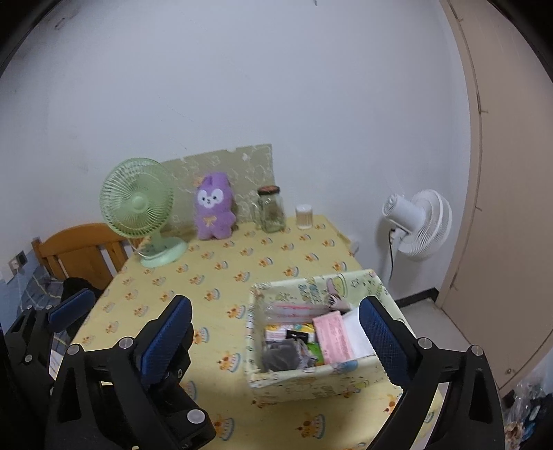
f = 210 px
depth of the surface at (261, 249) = 0.602 metres
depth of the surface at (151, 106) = 0.560 metres
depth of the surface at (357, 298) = 0.325 metres
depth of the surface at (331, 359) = 0.236 metres
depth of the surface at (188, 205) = 0.744 metres
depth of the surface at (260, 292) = 0.305 metres
